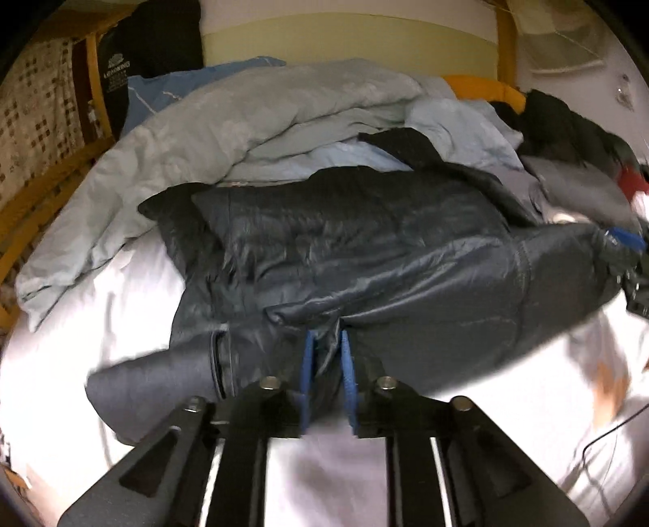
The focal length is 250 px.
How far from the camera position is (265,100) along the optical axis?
53.1 centimetres

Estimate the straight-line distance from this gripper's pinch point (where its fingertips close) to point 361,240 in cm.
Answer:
20.9

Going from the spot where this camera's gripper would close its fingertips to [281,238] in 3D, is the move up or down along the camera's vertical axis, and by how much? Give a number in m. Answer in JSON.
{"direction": "up", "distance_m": 0.074}

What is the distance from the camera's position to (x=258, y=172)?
21.85 inches

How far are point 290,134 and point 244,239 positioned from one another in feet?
1.392

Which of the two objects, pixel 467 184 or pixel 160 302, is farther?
pixel 467 184

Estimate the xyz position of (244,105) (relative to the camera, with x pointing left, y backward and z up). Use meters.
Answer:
(0.205, -0.525, 0.433)

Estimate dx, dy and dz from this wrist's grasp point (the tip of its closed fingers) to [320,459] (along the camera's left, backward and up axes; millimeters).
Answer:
(2, -30, -119)

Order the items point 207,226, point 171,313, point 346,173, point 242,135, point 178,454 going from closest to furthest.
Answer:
point 178,454
point 171,313
point 207,226
point 346,173
point 242,135

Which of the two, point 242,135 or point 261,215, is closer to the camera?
point 261,215

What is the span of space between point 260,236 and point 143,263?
0.817 feet

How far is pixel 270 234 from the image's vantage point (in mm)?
297

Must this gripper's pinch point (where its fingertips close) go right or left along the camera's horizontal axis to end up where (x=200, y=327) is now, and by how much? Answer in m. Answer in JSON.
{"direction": "left", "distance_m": 0.126}

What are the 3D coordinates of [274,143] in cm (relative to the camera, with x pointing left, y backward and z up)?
(12.3, -56.7, 32.5)

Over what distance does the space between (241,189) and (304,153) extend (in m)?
0.320

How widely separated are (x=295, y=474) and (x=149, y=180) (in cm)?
62.3

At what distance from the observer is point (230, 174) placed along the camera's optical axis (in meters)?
0.560

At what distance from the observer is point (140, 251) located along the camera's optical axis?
0.383 meters

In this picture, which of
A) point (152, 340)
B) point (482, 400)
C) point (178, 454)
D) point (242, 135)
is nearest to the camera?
point (178, 454)

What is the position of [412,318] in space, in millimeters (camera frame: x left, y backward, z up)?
(-81, -213, -43)

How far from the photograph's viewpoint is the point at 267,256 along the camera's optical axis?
0.292m

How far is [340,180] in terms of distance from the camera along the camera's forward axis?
1.424 ft

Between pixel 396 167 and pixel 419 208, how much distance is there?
0.665 feet

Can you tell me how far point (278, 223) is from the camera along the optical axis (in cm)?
30.1

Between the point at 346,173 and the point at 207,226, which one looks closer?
the point at 207,226

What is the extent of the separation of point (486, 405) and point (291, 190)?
0.369m

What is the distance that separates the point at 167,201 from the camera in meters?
0.348
